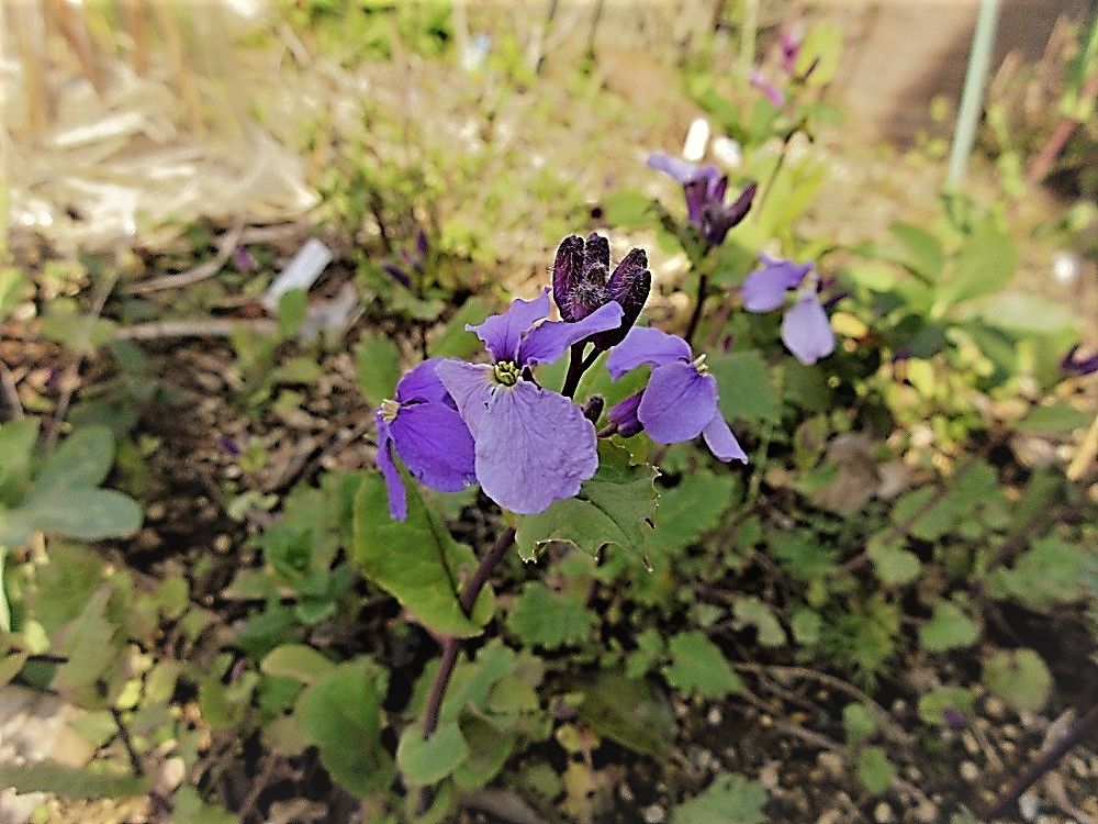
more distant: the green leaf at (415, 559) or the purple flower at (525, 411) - The green leaf
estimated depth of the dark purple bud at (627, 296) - 5.8 inches
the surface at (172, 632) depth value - 10.4 inches
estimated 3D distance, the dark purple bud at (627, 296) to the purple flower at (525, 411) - 0.9 inches
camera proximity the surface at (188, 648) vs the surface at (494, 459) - The surface at (494, 459)
